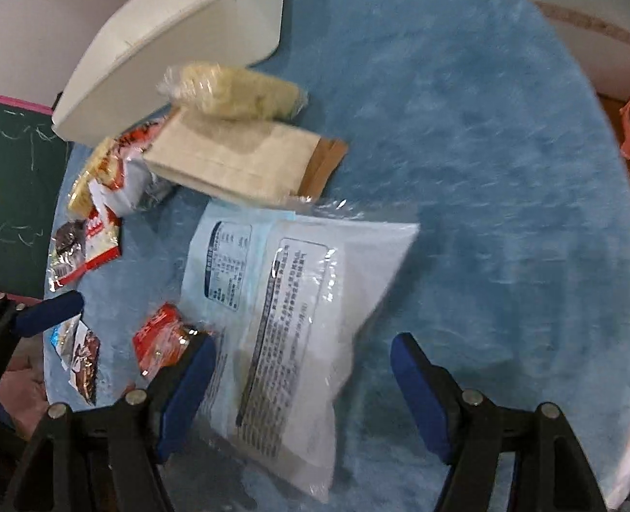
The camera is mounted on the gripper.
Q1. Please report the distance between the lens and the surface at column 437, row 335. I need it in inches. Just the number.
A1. 5.1

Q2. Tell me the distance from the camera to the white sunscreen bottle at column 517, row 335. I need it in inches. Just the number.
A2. can't see any white sunscreen bottle

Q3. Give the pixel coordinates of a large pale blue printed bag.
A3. column 298, row 312

